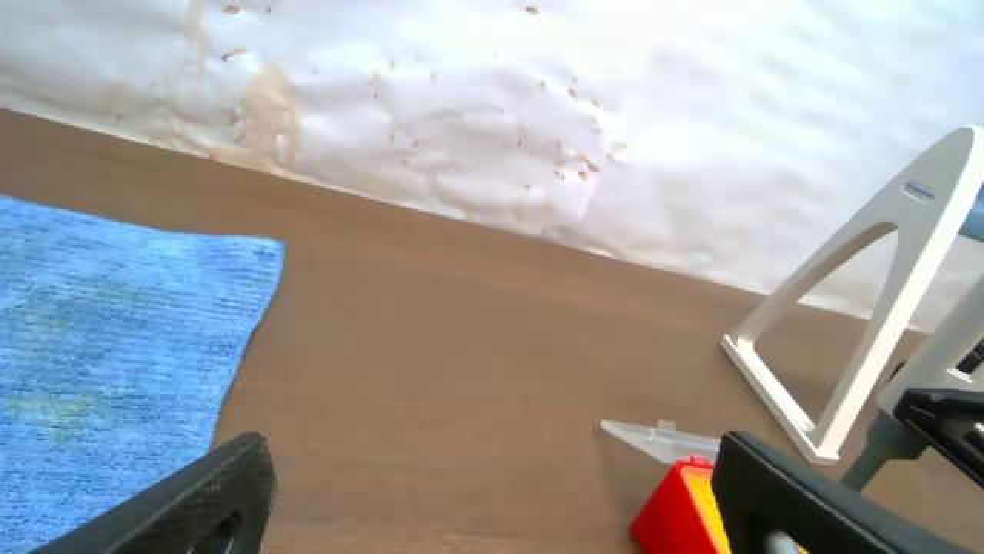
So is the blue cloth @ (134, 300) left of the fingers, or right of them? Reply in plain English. The blue cloth @ (134, 300) lies to the gripper's left.
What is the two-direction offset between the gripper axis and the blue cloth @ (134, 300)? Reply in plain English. The alignment correction needed for the blue cloth @ (134, 300) in the gripper's own frame is 24.7 centimeters to the left and 8.7 centimeters down.
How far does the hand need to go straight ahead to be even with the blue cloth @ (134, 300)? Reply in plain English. Measured along the approach axis, the fingertips are short of the blue cloth @ (134, 300) by 20.4 centimeters.
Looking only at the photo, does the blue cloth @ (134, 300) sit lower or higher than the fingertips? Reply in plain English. The blue cloth @ (134, 300) is higher in the photo.
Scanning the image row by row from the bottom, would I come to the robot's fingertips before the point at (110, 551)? No.
